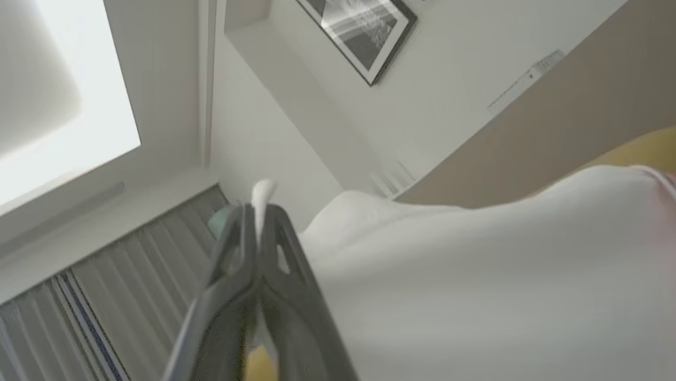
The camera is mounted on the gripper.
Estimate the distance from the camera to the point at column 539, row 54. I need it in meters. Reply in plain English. The point at column 539, row 54 lies at roughly 1.41 m from the camera.
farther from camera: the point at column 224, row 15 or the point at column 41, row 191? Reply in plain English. Of the point at column 224, row 15 and the point at column 41, row 191, the camera is farther from the point at column 41, row 191.
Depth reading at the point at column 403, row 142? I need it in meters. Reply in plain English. The camera sees the point at column 403, row 142 at a depth of 2.05 m.
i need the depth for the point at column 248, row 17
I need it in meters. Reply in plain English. The point at column 248, row 17 sits 2.29 m from the camera.
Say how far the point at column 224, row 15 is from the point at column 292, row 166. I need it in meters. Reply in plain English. The distance separating the point at column 224, row 15 and the point at column 292, row 166 is roughly 0.88 m.
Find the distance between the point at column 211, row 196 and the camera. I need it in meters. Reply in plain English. Seen from the camera, the point at column 211, row 196 lies at a depth of 3.91 m.
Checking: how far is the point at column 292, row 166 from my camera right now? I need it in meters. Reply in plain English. The camera sees the point at column 292, row 166 at a depth of 2.42 m.
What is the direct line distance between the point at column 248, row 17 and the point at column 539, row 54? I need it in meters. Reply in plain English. As the crow flies, the point at column 248, row 17 to the point at column 539, row 54 is 1.49 m.
